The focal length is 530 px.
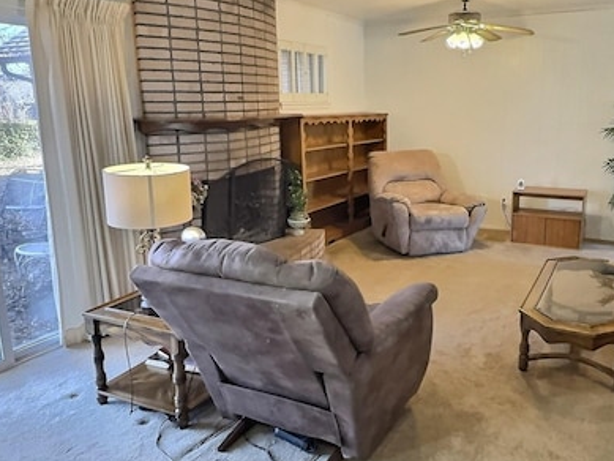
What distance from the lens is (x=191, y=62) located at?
383 centimetres

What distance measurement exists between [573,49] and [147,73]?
4.12 m

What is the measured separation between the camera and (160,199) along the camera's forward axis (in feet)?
8.49

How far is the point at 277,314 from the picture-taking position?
1.80m

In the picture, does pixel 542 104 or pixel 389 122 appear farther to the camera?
pixel 389 122

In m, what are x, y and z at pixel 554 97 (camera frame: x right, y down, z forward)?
(2.64, -1.42, 5.27)

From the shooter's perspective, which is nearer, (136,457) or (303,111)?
(136,457)

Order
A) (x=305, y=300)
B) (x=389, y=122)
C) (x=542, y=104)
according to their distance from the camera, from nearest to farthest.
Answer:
(x=305, y=300) → (x=542, y=104) → (x=389, y=122)

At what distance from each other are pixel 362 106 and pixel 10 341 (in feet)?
14.8

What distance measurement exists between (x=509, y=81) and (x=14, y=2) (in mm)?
4524

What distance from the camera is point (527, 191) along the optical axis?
534 cm

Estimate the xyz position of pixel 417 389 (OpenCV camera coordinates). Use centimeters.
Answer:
(54, 76, 251)

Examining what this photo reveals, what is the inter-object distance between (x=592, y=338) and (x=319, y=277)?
1518 millimetres

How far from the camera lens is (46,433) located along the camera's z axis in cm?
259

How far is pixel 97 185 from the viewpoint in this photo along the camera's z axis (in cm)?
342

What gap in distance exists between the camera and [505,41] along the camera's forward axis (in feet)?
17.9

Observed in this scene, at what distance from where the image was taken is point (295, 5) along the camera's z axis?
16.7ft

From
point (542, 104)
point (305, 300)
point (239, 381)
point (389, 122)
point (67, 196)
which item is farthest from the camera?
point (389, 122)

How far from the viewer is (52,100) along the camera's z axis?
3160 millimetres

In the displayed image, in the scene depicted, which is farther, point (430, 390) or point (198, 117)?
point (198, 117)

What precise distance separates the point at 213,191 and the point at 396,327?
6.92 feet

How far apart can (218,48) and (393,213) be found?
2177 millimetres

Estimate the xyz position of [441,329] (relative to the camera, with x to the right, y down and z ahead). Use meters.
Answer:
(0.89, 0.65, 3.40)
